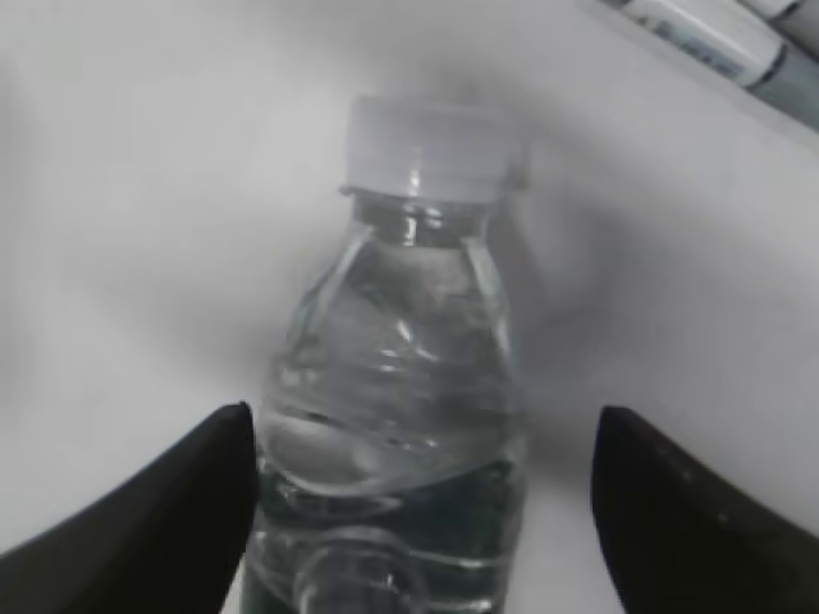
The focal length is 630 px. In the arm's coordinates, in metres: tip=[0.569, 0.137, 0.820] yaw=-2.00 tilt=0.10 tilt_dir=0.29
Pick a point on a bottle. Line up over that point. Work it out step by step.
Bottle: at (398, 385)
Where the gripper would land: (428, 420)
Offset right in the picture ~ -0.007 m
Offset up in the picture ~ 0.007 m
Picture right, in the arm's axes = (cos(yaw), sin(yaw)) = (cos(-2.00), sin(-2.00)) = (-0.416, -0.909)
Picture up, in the arm's axes = (-sin(yaw), cos(yaw)) = (0.909, -0.416)
Move = offset right * picture right + offset up * picture up = -0.007 * (-0.416, -0.909) + 0.007 * (0.909, -0.416) = (0.009, 0.003) m
Goal = tip + move = (0.569, 0.137) + (0.009, 0.003) = (0.578, 0.140) m
Length of the move = sqrt(0.009**2 + 0.003**2) = 0.009 m
Lined up to begin with (within 0.02 m)? 0.009 < 0.02, so yes
